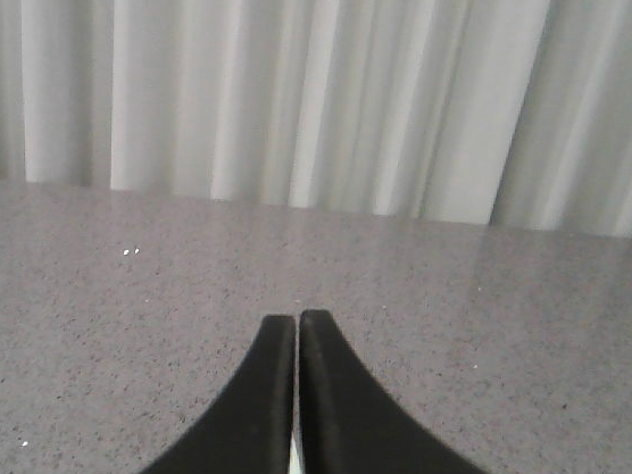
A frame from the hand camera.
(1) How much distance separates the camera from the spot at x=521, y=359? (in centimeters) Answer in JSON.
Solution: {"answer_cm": 55.9}
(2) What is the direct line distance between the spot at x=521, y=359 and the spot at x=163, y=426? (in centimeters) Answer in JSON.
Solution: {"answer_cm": 34.1}
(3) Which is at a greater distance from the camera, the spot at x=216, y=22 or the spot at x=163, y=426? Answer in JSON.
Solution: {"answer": "spot at x=216, y=22"}
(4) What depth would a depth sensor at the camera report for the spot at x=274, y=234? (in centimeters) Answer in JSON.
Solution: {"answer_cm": 72.4}
